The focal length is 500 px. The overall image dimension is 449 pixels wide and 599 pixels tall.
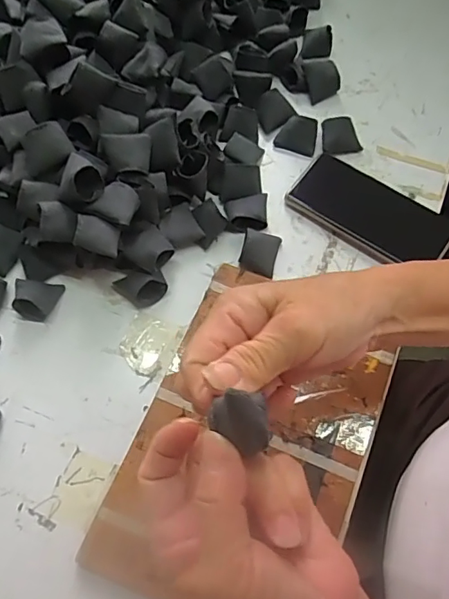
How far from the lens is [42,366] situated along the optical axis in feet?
1.481

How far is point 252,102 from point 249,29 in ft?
0.368

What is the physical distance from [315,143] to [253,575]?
18.03 inches

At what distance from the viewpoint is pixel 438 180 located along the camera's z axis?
515 millimetres

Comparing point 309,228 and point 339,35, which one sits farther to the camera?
point 339,35

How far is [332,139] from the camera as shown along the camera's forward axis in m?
0.524

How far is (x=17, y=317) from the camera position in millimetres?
469

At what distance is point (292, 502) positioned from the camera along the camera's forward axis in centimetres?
20.7

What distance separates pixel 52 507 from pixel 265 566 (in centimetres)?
27.0

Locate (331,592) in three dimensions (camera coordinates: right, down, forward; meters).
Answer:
(0.044, 0.120, 0.198)

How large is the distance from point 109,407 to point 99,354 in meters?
0.050

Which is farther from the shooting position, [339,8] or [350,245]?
[339,8]

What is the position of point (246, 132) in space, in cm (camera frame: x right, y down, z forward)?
(2.4, -17.9, 53.5)

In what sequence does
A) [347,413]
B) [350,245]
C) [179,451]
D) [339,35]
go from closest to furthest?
[179,451] < [347,413] < [350,245] < [339,35]

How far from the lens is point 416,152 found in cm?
53.3

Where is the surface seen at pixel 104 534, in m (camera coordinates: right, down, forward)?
(-0.091, 0.179, 0.378)

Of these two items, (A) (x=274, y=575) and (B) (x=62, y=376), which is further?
(B) (x=62, y=376)

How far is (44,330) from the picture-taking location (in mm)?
464

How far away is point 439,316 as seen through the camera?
0.276m

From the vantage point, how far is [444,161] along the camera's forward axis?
526 millimetres

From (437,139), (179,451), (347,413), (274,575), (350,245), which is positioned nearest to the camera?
(274,575)

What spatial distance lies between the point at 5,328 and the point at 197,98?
0.989 feet

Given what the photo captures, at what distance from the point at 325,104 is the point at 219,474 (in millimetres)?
485
